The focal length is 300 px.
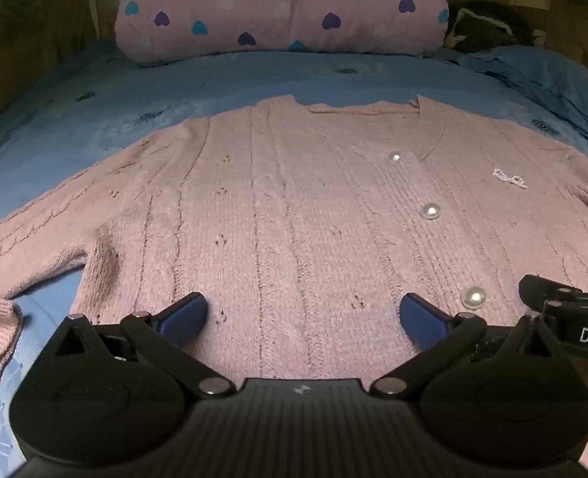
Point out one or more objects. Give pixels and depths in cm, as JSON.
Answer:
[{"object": "pink knitted cardigan", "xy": [304, 200], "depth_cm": 19.7}, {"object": "blue bedsheet", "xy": [104, 108], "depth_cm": 41.4}]

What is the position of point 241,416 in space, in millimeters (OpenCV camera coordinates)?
(-11, 36, 52)

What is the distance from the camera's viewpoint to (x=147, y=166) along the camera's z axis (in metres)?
0.236

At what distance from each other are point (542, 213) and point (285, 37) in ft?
2.070

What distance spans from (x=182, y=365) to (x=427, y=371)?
61 mm

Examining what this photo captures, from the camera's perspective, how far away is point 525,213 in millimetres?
179

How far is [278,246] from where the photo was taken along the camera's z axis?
0.556 ft

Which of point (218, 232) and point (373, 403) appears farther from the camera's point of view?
point (218, 232)

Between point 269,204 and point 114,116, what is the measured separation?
34.8cm

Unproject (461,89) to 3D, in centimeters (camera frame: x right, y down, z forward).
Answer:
(28.9, -25.7, 41.0)

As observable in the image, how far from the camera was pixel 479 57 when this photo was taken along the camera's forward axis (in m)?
0.578

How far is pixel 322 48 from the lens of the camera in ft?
1.947

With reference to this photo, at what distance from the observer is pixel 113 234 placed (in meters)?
0.174

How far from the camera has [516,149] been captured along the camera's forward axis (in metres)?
0.240

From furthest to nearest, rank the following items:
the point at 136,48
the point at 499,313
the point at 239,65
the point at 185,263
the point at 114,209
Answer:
the point at 136,48 > the point at 239,65 > the point at 114,209 > the point at 185,263 > the point at 499,313

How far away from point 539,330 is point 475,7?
51.85 inches

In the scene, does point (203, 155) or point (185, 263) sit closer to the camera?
point (185, 263)

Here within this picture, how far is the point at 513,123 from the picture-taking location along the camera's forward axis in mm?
286
